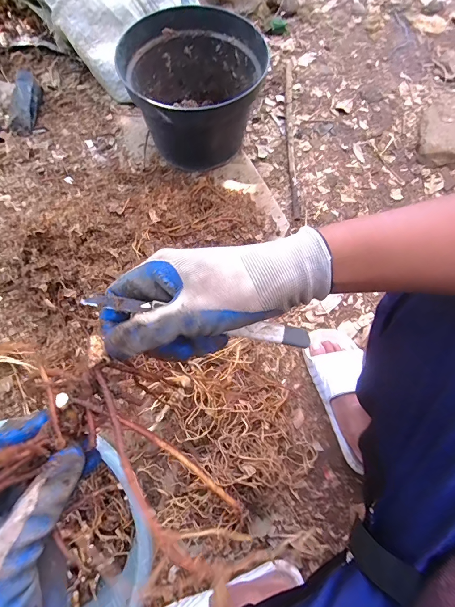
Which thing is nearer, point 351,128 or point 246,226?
point 246,226

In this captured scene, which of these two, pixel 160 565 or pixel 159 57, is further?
pixel 159 57

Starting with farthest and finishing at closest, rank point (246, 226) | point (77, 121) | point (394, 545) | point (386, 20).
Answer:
point (386, 20) > point (77, 121) > point (246, 226) > point (394, 545)

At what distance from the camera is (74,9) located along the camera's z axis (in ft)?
2.720

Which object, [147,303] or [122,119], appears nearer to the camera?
[147,303]

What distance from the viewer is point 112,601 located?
1.630 feet

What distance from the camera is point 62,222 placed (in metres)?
0.672

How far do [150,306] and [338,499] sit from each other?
0.610 m

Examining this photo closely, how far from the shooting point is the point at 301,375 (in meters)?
0.723

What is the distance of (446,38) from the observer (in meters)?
1.043

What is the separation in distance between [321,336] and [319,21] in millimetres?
996

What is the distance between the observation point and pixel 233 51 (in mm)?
809

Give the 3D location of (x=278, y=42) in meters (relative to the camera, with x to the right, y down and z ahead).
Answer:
(0.151, -0.775, 1.011)

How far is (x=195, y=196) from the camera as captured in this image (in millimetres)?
818

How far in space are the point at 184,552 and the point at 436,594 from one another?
45.6cm

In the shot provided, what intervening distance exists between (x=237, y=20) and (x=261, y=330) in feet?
2.657

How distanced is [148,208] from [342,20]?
898mm

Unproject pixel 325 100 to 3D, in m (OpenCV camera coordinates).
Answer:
(0.273, -0.566, 0.952)

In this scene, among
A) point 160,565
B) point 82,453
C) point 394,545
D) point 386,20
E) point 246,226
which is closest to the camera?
point 82,453

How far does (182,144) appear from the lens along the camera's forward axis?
2.568ft

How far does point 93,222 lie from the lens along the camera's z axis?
68.6 cm

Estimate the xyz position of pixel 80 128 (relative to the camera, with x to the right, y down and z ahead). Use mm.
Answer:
(-392, -468, 911)

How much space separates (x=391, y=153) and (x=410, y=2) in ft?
1.957
